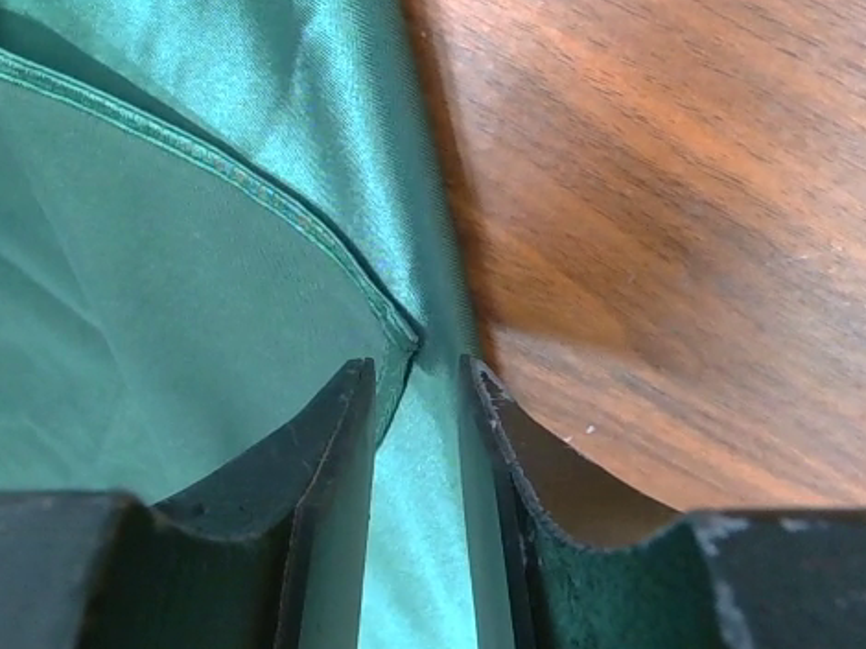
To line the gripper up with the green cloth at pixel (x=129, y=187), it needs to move 7.1 centimeters to the left.
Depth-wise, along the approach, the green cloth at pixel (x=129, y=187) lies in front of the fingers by 5.2 centimeters.
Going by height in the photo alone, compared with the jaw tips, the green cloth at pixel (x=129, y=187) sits higher.
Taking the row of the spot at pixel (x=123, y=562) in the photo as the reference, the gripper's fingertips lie above it.
